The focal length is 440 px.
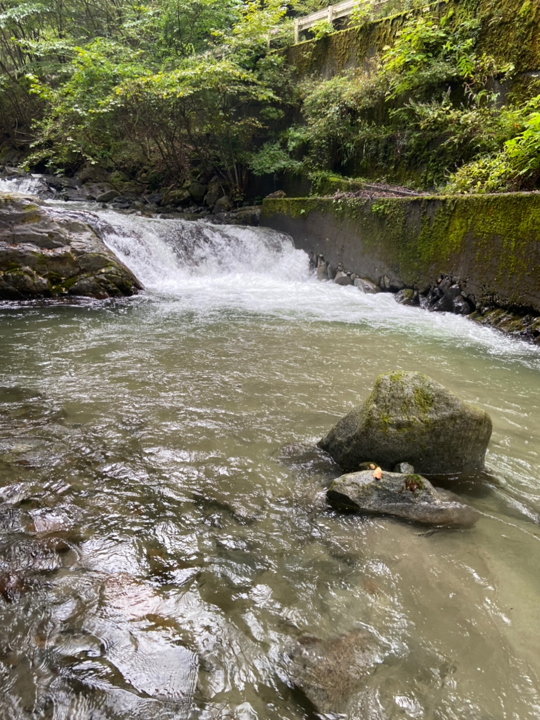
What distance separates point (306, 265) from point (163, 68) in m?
8.55

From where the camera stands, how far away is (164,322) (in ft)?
23.3

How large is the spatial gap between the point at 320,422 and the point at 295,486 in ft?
3.29

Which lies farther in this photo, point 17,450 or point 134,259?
point 134,259

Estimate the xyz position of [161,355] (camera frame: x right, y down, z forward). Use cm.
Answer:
(-137, -6, 555)

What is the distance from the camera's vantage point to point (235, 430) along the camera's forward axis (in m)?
3.75

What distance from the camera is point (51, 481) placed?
2.93 m

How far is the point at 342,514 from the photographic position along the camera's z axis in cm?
279

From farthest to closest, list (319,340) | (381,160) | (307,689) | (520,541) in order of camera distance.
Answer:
(381,160)
(319,340)
(520,541)
(307,689)

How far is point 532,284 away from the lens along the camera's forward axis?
21.9 ft

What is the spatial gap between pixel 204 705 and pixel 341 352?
4.65 m

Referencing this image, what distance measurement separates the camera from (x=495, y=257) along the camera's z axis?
7.23 meters

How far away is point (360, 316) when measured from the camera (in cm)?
797

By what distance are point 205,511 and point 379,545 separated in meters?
1.07

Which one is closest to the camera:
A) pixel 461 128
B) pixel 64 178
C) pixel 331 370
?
pixel 331 370

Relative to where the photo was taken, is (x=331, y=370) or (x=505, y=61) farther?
(x=505, y=61)

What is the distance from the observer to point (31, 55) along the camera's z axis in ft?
63.3

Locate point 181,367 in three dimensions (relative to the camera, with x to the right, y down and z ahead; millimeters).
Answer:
(-1048, 90, 5191)

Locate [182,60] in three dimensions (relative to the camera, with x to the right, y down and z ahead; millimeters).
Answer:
(-2750, -9448, 13805)

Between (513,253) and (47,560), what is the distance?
24.1 ft

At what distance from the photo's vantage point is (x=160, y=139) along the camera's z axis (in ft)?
53.0

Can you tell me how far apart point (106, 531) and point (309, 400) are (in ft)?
7.83

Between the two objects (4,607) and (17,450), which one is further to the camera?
(17,450)
